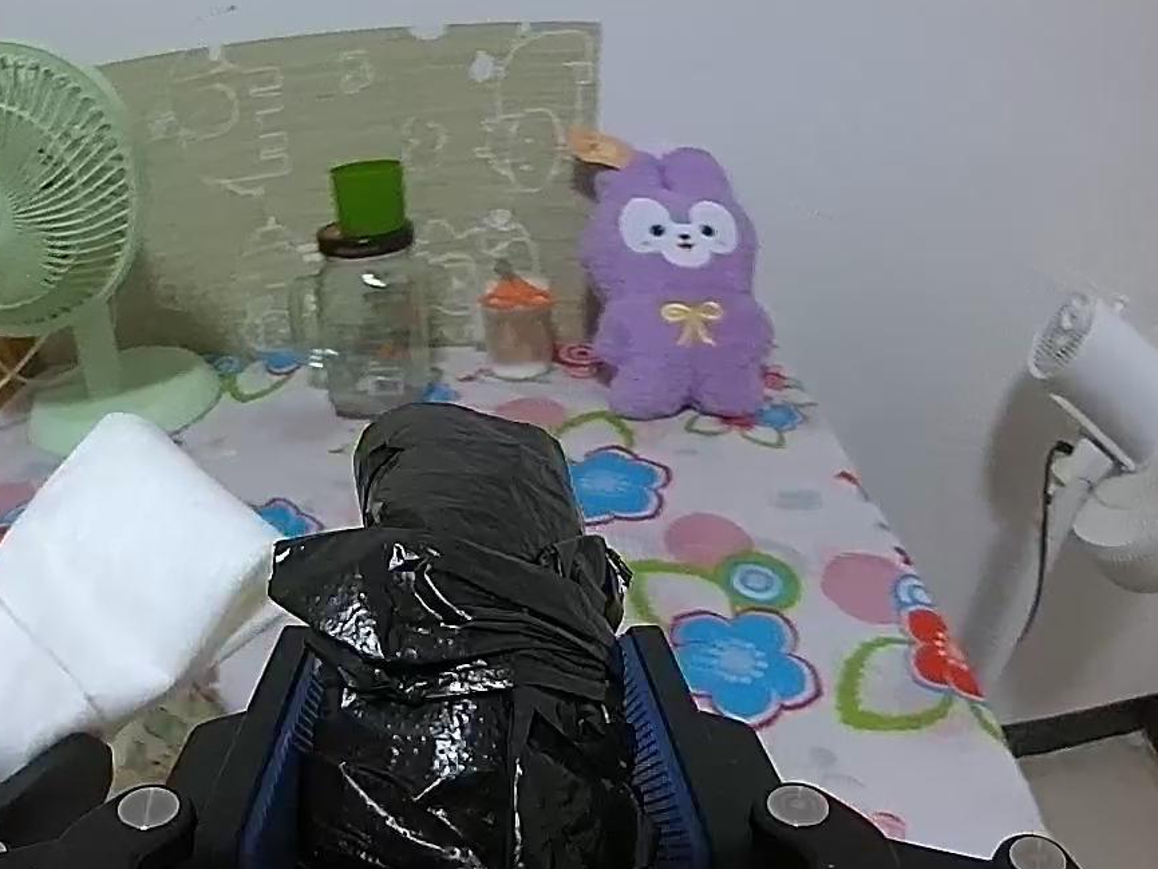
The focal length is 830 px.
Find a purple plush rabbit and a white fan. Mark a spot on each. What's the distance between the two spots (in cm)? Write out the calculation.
Purple plush rabbit: pixel (666, 245), depth ≈ 58.6 cm
White fan: pixel (1157, 512), depth ≈ 51.7 cm
Difference across the image ≈ 48.3 cm
Depth difference = 58.6 − 51.7 = 6.9 cm
Distance = √(difference across the image² + depth difference²) = √(48.3² + 6.9²) = 48.8 cm
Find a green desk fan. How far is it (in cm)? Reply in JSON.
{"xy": [4, 190], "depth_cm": 44.9}
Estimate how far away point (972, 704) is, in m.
0.33
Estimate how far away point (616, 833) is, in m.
0.09
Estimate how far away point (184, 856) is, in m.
0.07
